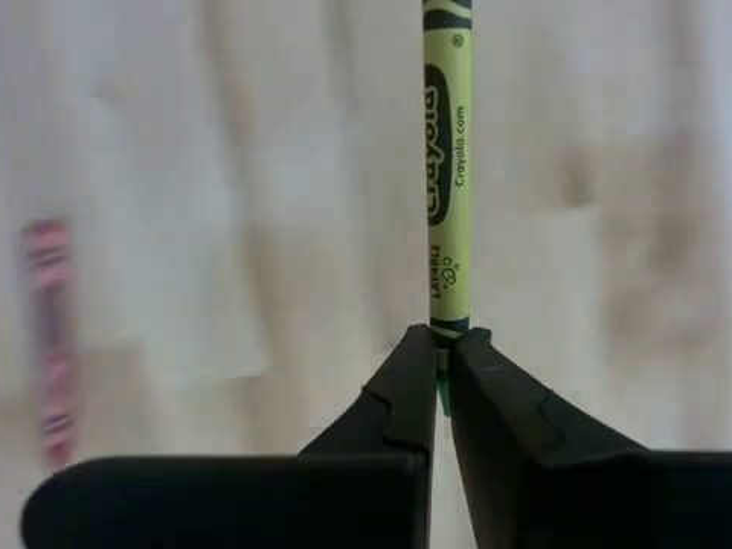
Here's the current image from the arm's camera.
What is the distance between the camera and the yellow-green crayon at [447, 182] (centimeters)? Digits only.
9.1
What is the distance between the camera and the surface at [587, 409] (centimeters)? Digits only.
19.8
What is the distance between the camera and the red crayon at [51, 339] (centimeters)? Digits only.
18.4
What is the distance between the camera and the surface at [305, 124] (centimeters)? Digits only.
17.6
What is the distance between the camera and the surface at [654, 319] (centimeters)? Digits only.
19.2
